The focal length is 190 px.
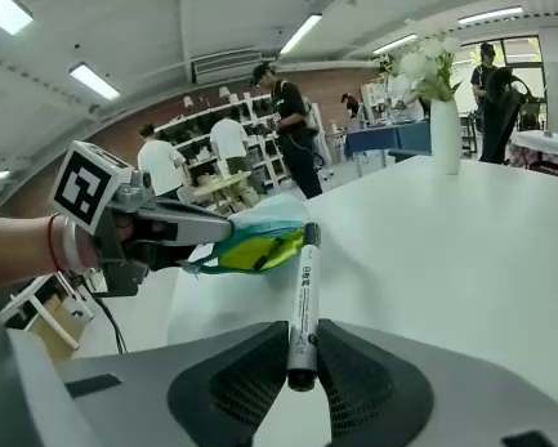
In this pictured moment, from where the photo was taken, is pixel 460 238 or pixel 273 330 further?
pixel 460 238

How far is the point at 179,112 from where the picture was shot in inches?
136.71

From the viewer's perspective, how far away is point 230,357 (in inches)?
2.87

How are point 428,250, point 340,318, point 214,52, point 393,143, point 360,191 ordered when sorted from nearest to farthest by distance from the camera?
1. point 340,318
2. point 428,250
3. point 360,191
4. point 393,143
5. point 214,52

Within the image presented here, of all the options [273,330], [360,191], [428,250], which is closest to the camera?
[273,330]

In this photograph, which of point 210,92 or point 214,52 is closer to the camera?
point 214,52

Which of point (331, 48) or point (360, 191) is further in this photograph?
point (331, 48)

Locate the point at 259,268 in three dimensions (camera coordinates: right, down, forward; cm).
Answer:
(-2.5, 5.6, 24.1)

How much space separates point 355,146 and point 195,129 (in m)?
2.82

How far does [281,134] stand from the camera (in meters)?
1.82

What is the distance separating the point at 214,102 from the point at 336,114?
9.047 ft

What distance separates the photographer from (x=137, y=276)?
0.20 meters

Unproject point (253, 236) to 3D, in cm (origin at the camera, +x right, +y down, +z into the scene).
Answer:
(-3.2, 1.6, 23.8)

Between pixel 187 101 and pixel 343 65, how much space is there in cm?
369.7

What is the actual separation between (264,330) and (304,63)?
5.07 meters

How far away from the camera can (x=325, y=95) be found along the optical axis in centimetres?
400.4

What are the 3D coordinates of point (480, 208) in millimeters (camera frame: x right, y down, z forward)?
(327, -27, 224)

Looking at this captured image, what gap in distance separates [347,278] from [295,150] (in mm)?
1783

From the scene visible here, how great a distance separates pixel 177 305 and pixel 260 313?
0.15 metres

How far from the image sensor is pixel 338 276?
224 mm

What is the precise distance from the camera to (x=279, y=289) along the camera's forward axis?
0.23 m

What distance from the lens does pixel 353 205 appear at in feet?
1.26

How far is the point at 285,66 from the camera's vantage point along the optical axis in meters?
3.56
